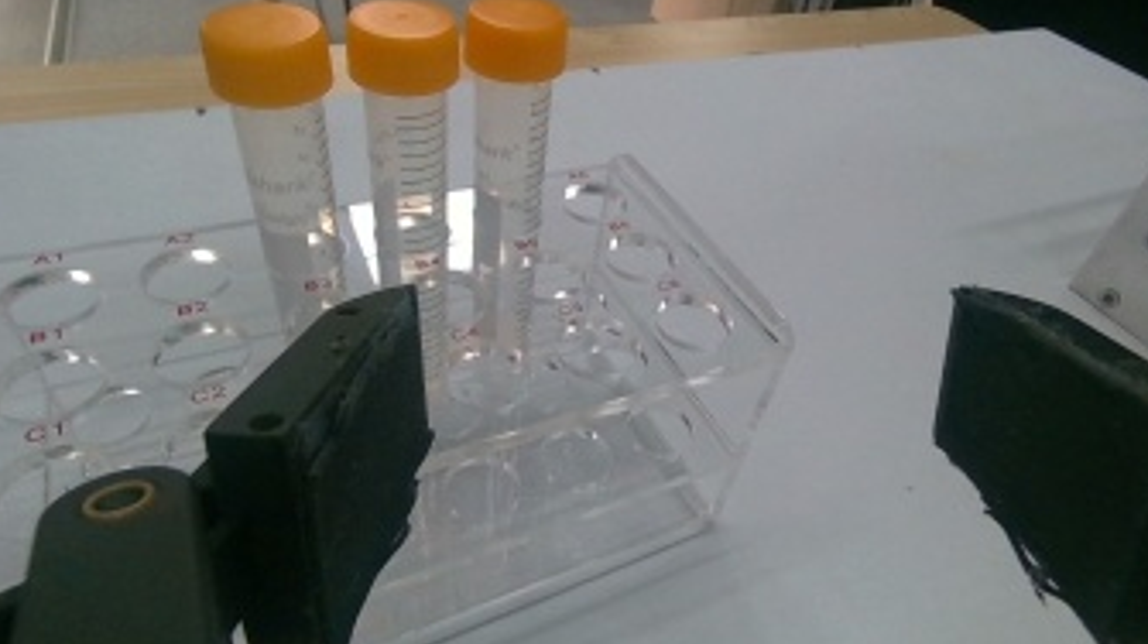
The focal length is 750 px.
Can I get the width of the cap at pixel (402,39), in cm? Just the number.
2.0
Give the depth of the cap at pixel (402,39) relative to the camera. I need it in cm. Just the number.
13.4
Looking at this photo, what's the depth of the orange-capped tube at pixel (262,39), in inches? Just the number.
5.0
